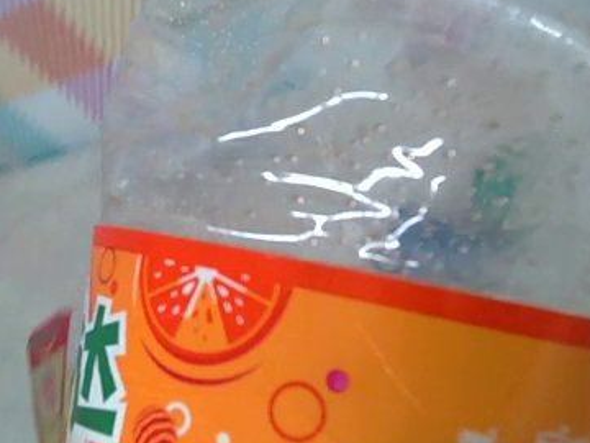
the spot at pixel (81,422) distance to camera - 6 centimetres.
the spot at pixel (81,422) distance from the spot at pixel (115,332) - 1 centimetre.
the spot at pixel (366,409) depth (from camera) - 5 centimetres.
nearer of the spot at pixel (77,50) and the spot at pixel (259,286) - The spot at pixel (259,286).
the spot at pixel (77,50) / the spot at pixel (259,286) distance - 62 centimetres.
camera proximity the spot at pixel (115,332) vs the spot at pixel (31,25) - The spot at pixel (115,332).
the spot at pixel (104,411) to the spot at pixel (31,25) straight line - 62 centimetres.
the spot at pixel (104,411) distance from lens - 6 centimetres.
